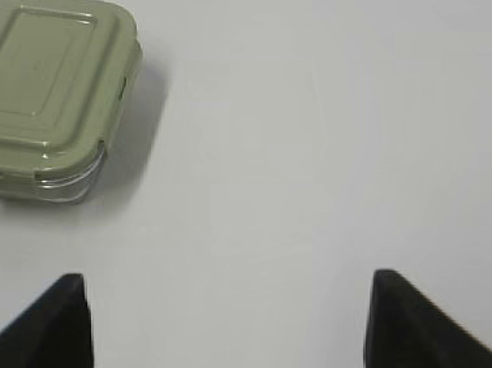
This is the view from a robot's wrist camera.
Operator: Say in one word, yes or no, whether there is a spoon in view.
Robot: No
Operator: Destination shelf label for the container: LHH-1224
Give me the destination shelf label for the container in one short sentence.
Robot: The destination shelf label is LHH-1224.
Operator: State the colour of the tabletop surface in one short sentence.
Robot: The surface is light grey.
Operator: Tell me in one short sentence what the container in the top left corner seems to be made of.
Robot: It seems to be made of plastic.
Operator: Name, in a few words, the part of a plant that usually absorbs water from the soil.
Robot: The roots
Operator: What's the horizontal offset of the lunch box at (31, 91) from the tool tip in this view (cm)? Round it.
Robot: left: 11cm
Operator: Along the line the hand is pointing, how far ahead of the fingertips does the lunch box at (31, 91) lie (cm)? Round it.
Robot: about 26cm
